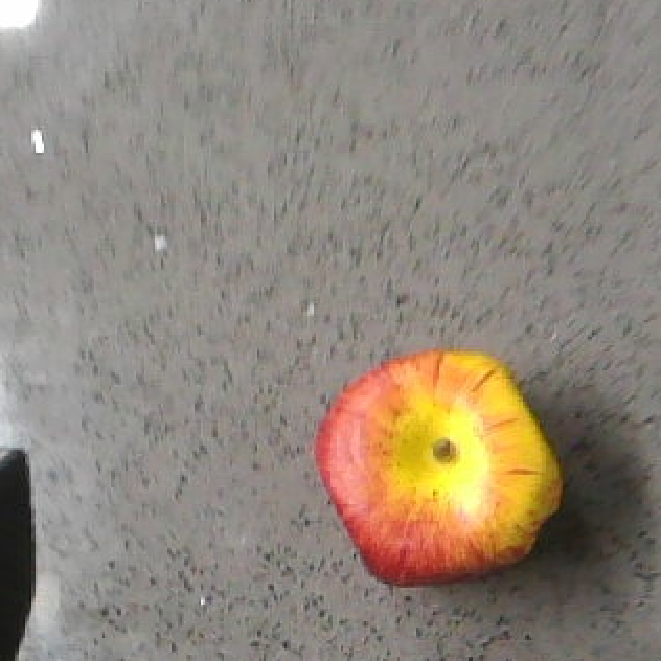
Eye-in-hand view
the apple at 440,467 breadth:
5.7 cm
